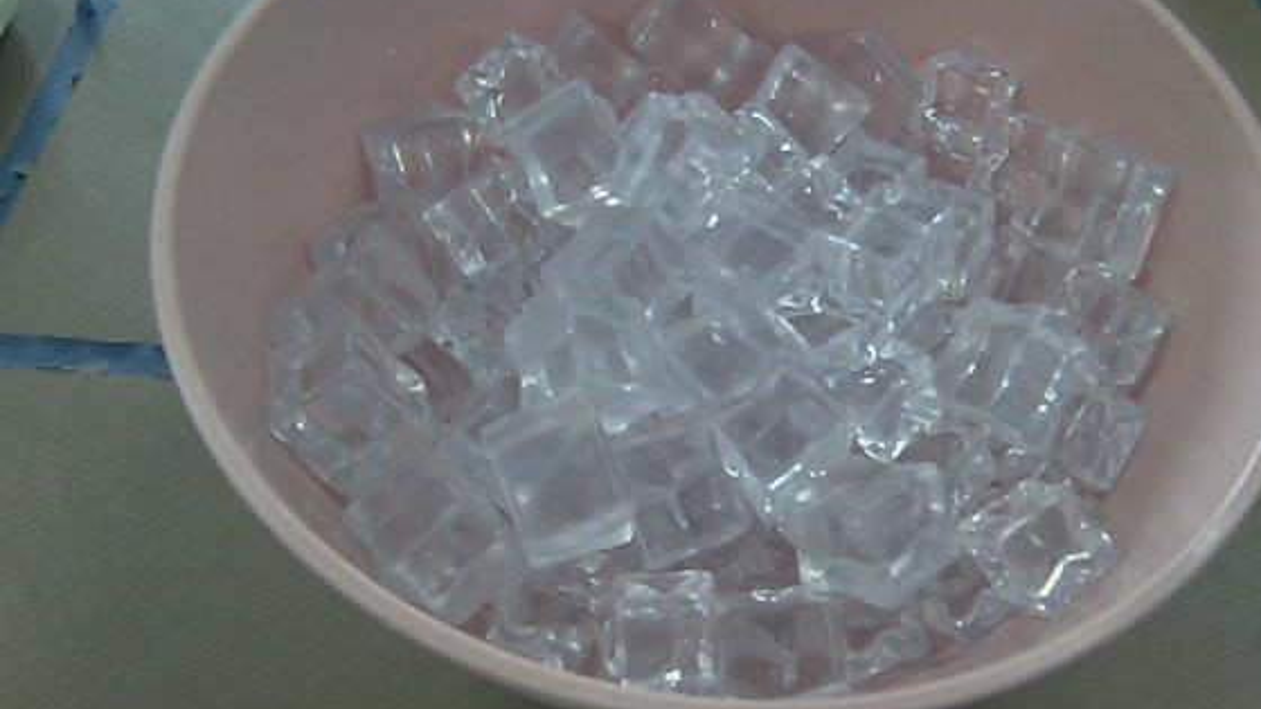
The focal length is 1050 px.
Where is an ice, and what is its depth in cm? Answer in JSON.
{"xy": [519, 73], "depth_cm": 24.1}
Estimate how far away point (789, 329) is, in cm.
21.9
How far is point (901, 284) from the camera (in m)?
0.23
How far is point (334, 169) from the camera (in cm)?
22.7
